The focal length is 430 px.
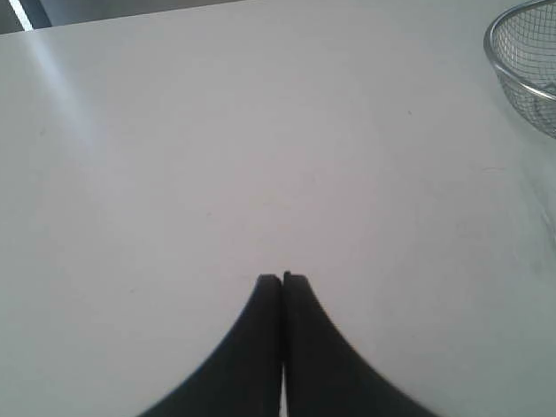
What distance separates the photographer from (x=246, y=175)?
1.172 feet

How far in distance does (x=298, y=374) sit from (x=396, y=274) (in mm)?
211

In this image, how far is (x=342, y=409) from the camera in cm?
6.2

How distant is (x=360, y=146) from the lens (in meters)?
0.369

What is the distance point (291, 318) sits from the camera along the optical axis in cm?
9.2

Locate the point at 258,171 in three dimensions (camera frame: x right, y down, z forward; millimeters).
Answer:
(-17, -31, 359)

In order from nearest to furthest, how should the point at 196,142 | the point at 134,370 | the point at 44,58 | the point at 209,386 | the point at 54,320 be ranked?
1. the point at 209,386
2. the point at 134,370
3. the point at 54,320
4. the point at 196,142
5. the point at 44,58

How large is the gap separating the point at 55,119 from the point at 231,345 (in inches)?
17.68

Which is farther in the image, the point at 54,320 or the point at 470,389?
the point at 54,320

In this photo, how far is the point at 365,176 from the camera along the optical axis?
34.1 centimetres

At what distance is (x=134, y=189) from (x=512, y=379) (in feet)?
0.947

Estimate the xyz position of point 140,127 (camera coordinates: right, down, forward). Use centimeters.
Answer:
(-13.5, -7.9, 42.6)

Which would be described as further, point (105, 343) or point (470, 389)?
point (105, 343)

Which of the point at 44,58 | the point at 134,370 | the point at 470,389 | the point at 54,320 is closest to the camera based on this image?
the point at 470,389

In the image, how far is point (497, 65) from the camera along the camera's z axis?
0.313 meters

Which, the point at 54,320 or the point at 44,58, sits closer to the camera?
the point at 54,320

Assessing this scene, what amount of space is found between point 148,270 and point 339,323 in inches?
5.19

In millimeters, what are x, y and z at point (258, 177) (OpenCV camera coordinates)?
(-16, -25, 354)

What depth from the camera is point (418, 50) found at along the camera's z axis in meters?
0.475

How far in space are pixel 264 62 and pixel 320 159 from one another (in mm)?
194

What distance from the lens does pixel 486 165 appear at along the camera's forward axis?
336 millimetres

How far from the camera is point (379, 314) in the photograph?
0.835 feet

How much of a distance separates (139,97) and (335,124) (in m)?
0.221
